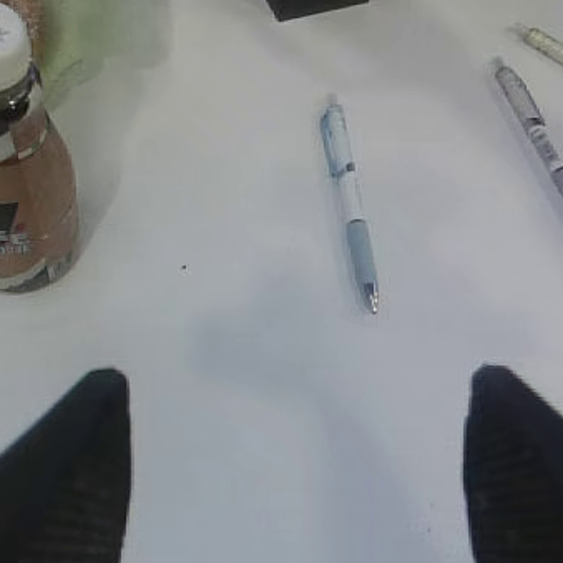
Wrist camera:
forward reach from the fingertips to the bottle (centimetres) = 21.3
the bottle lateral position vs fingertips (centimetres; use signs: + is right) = -11.7
